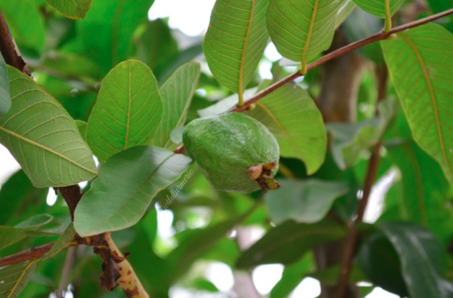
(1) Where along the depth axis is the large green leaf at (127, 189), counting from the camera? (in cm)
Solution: Its depth is about 50.1 cm.
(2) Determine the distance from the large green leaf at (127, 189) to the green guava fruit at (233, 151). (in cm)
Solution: Best guess: 6.9 cm.
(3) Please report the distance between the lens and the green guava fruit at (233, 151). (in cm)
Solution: Looks like 50.8 cm.
